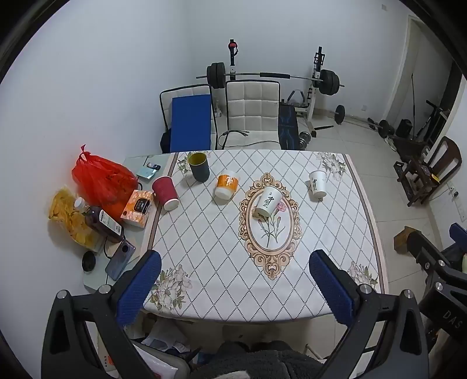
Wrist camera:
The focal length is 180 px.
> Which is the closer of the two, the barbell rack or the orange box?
It looks like the orange box is nearer.
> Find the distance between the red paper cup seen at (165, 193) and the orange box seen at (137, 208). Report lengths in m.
Close to 0.126 metres.
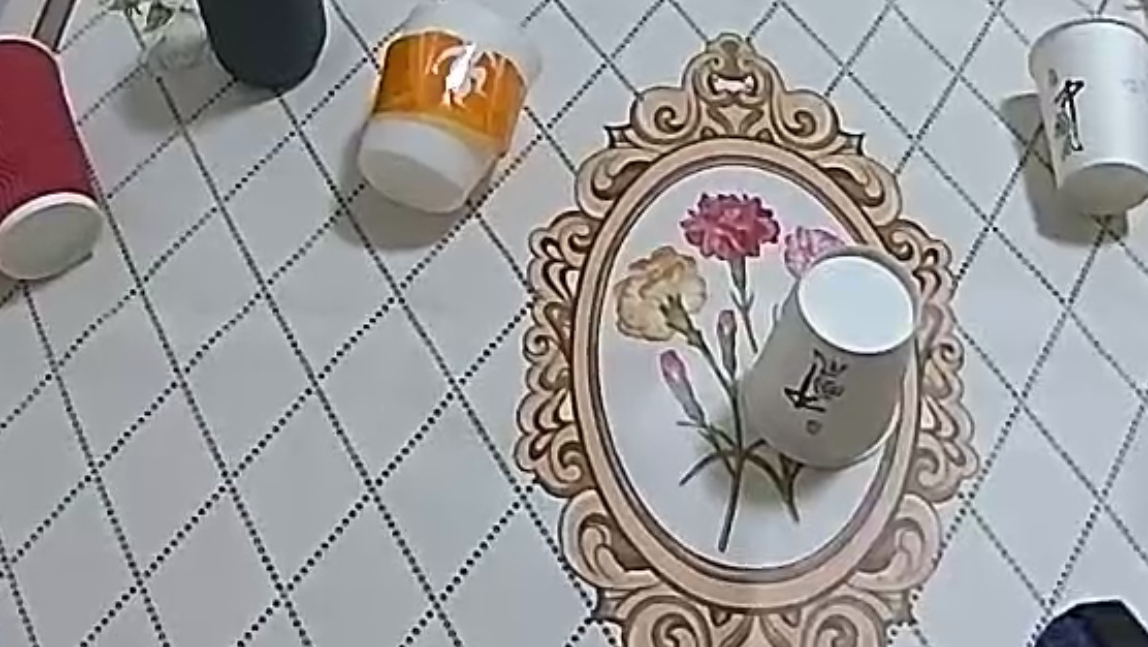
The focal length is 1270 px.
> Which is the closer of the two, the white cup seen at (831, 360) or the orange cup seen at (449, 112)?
It looks like the white cup is nearer.
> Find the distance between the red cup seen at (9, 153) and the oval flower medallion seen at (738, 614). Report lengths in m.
Close to 0.417 metres.
